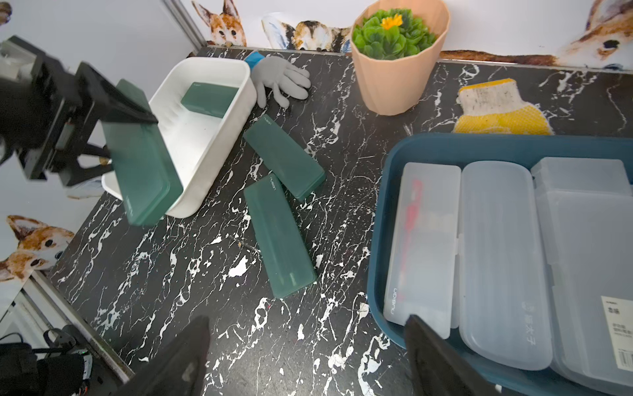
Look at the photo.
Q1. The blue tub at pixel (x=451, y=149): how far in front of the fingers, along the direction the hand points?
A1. Approx. 23.4 centimeters

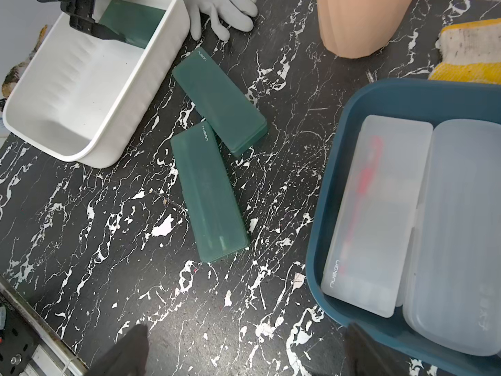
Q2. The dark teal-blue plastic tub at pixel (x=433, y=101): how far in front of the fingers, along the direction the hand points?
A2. Approx. 20.8 centimeters

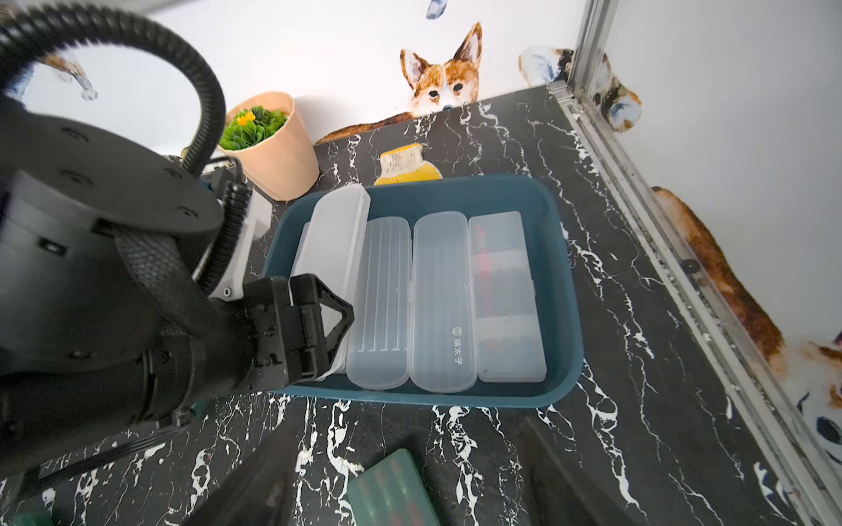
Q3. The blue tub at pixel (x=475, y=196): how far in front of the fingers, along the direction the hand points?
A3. Approx. 31.8 centimeters

